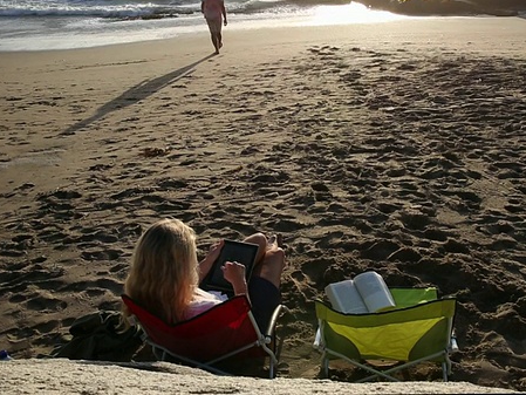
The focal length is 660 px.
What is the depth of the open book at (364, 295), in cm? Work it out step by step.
Endpoints: (325, 293), (391, 293)
Physical span ~ 35.4 cm
Span in the image = 391 - 325 = 66 px
Distance from the camera = focal length * physical span / span in the image = 660 * 35.4 / 66 = 354.0 cm
